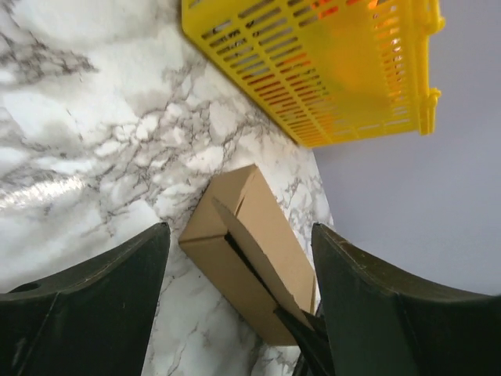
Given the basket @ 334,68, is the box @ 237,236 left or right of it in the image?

Left.

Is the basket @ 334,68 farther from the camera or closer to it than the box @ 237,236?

Farther.

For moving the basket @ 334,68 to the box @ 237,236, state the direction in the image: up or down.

Down.

